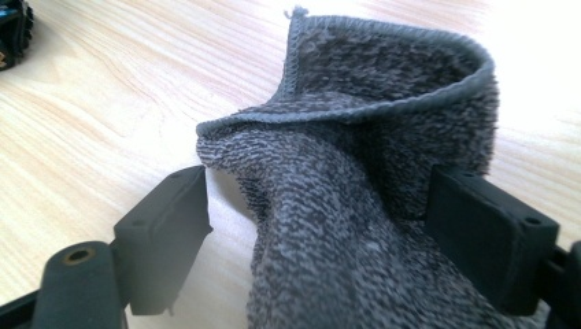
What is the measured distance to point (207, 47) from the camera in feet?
0.650

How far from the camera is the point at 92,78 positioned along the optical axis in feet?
0.616

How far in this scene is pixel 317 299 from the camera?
0.073 m

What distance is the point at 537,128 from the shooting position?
0.156 m

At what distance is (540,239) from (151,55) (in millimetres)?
216

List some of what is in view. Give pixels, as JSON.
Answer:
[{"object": "grey cloth", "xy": [370, 170]}]

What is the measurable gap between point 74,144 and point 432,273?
184 mm

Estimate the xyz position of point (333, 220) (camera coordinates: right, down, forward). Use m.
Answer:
(0.010, 0.013, 0.071)

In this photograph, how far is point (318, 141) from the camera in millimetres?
85

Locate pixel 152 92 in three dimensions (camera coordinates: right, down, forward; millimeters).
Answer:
(-83, -43, 180)

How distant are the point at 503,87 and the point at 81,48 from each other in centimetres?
27.1

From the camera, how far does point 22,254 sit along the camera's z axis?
0.134 meters

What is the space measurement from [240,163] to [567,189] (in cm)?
15.4

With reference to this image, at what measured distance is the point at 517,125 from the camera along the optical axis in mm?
158

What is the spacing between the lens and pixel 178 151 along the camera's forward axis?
15.8 centimetres

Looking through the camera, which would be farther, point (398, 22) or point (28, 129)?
point (398, 22)

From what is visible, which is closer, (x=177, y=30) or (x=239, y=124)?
(x=239, y=124)

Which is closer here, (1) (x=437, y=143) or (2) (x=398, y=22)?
(1) (x=437, y=143)
